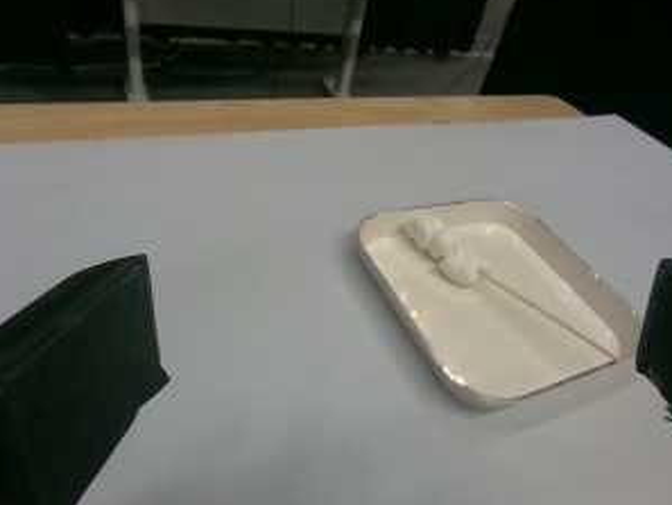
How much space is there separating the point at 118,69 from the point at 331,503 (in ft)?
6.43

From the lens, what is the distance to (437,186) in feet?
1.34

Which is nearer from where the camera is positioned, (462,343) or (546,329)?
(462,343)

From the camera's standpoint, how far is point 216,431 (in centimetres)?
22.1

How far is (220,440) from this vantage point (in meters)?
0.22

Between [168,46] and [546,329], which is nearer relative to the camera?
[546,329]

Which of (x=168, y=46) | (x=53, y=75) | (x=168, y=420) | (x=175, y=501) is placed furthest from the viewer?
(x=168, y=46)

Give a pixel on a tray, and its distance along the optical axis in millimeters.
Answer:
(596, 290), 321 millimeters

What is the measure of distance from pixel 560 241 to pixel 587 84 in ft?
2.93

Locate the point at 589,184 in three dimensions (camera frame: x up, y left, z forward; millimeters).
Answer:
(65, -242, 460)

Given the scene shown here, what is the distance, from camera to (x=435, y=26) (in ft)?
7.67

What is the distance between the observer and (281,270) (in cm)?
30.3

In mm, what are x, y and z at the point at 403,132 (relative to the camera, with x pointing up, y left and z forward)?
(115, -65, 469)

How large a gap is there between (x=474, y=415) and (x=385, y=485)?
0.206 ft

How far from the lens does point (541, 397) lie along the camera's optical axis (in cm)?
26.5

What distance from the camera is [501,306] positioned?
0.31 metres

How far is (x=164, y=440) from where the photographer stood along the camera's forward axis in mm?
214

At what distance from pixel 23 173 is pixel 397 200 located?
260 mm
